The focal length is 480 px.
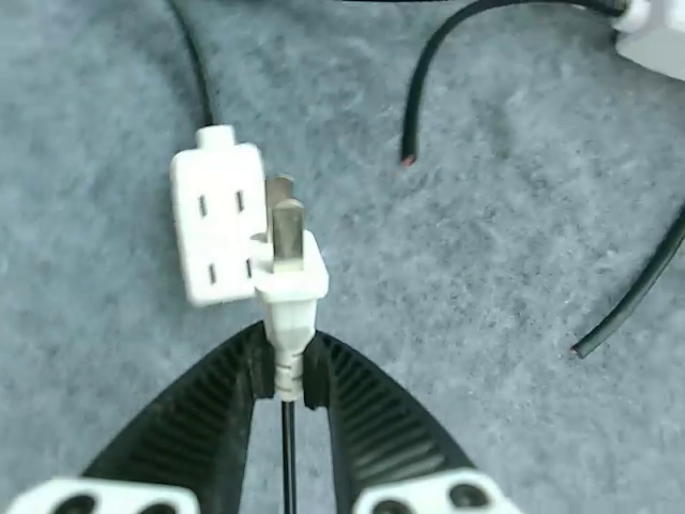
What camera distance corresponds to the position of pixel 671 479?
8.15 inches

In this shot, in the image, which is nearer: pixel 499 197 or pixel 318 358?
pixel 318 358

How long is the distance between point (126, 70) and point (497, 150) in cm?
14.5

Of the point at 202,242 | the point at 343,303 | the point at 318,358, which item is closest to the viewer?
the point at 318,358

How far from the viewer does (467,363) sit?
0.647 feet

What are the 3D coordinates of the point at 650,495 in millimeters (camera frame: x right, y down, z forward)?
(135, 104, 207)

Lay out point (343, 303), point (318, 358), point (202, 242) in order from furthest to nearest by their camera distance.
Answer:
point (343, 303) → point (202, 242) → point (318, 358)

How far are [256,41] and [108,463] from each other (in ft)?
0.511

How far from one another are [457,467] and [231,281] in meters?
0.098

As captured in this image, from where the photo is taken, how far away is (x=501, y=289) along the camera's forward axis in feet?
0.645

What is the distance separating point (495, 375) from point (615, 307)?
0.056 meters

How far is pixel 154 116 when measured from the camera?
0.598 feet

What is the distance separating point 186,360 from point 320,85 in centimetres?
11.8

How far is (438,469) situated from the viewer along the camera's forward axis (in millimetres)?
81

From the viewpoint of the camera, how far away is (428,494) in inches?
2.99

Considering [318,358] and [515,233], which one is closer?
[318,358]

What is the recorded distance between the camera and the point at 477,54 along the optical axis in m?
0.191

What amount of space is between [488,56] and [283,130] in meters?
0.086

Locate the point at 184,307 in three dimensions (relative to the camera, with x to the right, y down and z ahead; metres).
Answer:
(-0.058, 0.021, 0.187)

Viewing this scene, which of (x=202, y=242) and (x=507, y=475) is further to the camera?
(x=507, y=475)

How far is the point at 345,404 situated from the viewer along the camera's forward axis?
0.325 feet

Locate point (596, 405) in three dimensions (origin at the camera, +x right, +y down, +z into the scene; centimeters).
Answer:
(10.8, 6.3, 20.2)

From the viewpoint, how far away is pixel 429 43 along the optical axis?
0.189m
